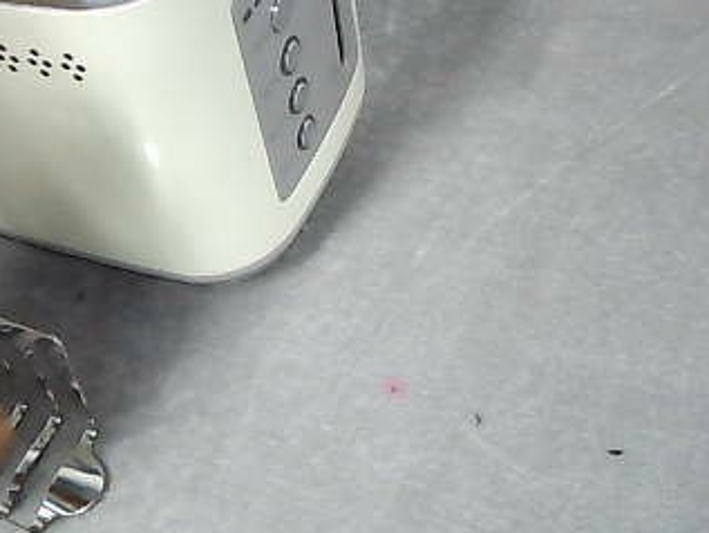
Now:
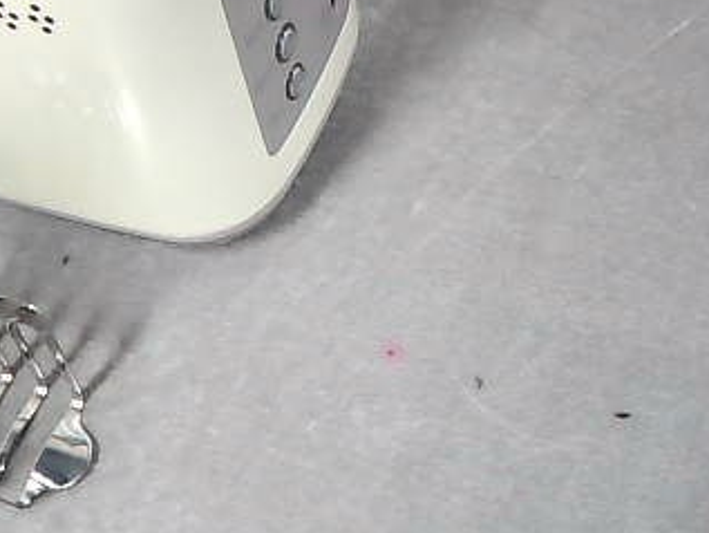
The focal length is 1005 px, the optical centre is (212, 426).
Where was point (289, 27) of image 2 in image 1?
[302, 82]
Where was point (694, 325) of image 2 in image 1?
[683, 368]
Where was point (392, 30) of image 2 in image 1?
[396, 87]
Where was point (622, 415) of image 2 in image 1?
[615, 452]
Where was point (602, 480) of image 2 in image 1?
[596, 513]
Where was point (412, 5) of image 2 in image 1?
[415, 65]
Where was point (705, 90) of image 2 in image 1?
[692, 149]
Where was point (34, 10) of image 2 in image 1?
[67, 58]
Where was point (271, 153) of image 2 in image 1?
[282, 199]
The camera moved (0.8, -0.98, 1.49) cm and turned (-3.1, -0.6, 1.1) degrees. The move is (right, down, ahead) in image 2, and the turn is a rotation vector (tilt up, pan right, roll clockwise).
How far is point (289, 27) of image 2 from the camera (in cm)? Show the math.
In image 1: (302, 82)
Lens distortion: small
Without the rotation = (302, 82) rotated by (3.1, 0.6, -1.1) degrees = (307, 18)
Parallax in x = 307 - 289 = 18 px
Pixels from centre = 307 - 212 = 95 px
Depth = (focal length * move right - pixels from centre * move ahead) / parallax = (1005 * 0.8 - 95 * 1.49) / 18 = (804 - 141.55) / 18 = 662.45 / 18 = 36.8 cm
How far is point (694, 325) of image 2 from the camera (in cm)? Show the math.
In image 1: (683, 368)
Lens distortion: small
Without the rotation = (683, 368) rotated by (3.1, 0.6, -1.1) degrees = (696, 304)
Parallax in y = 304 - 325 = -21 px
Pixels from centre = 304 - 426 = -122 px
Depth = (focal length * move down - pixels from centre * move ahead) / parallax = (1005 * (-0.98) - (-122) * 1.49) / (-21) = (-984.9 - (-181.78)) / (-21) = -803.12 / (-21) = 38.2 cm
